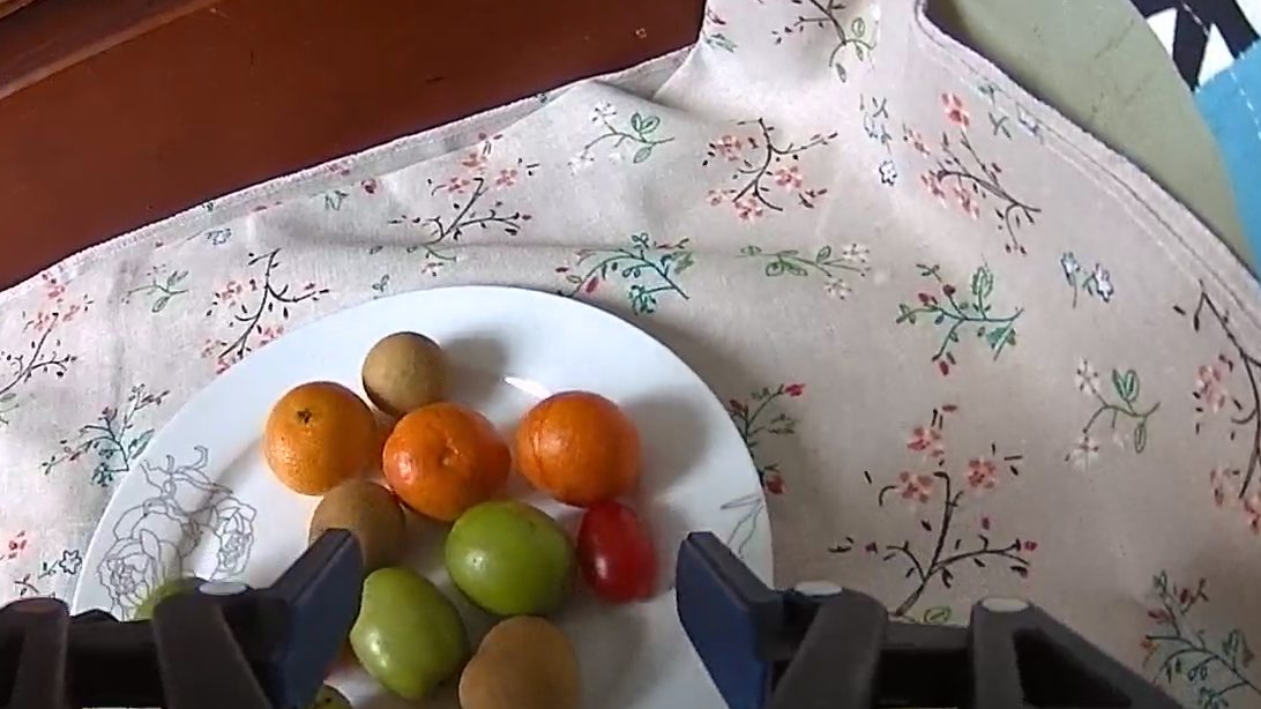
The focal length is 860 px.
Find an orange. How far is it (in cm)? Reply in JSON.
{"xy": [446, 459], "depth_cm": 22.6}
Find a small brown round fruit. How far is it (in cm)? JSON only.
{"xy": [356, 506], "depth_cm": 22.6}
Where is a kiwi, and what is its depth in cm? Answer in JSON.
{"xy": [408, 370], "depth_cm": 26.0}
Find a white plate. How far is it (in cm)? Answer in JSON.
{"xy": [202, 506], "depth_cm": 26.2}
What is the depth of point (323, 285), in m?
0.315
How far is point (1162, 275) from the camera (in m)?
0.155
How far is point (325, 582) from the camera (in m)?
0.115
